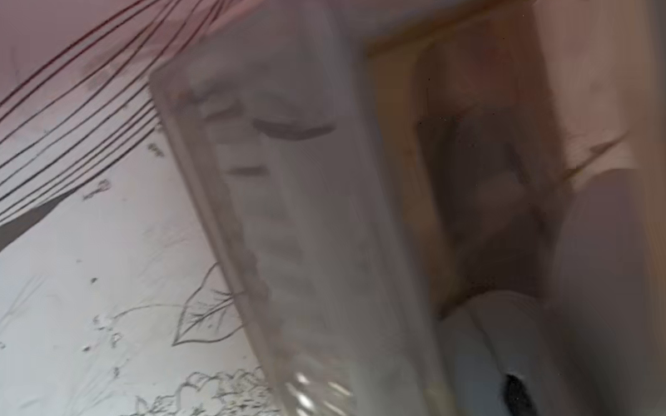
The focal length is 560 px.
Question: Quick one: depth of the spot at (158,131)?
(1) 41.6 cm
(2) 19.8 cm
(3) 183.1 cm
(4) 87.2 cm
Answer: (2) 19.8 cm

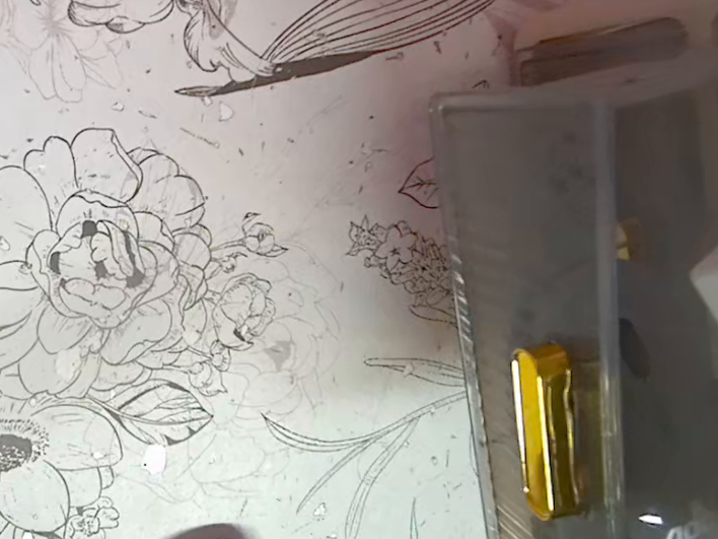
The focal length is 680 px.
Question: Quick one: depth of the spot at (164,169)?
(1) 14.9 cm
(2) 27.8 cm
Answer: (2) 27.8 cm

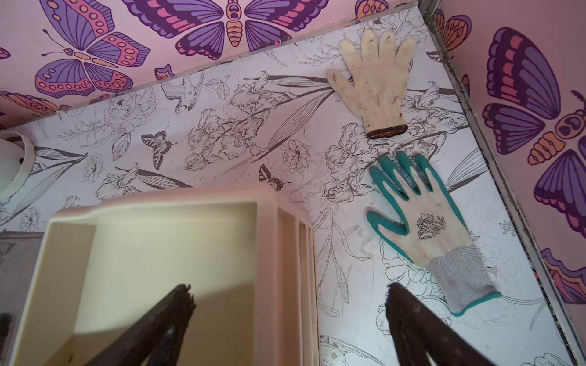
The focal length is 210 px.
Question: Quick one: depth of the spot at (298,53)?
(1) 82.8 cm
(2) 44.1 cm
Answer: (2) 44.1 cm

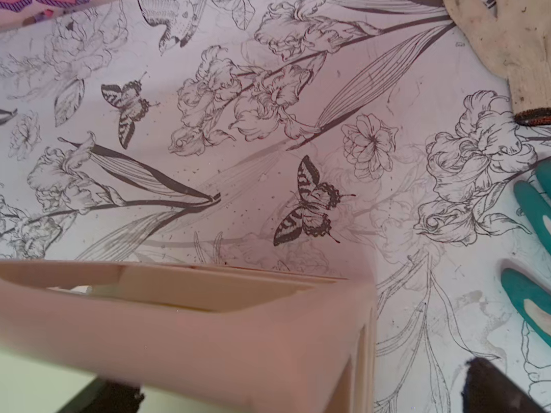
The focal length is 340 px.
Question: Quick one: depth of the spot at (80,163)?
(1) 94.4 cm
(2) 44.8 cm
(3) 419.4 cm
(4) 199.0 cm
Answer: (2) 44.8 cm

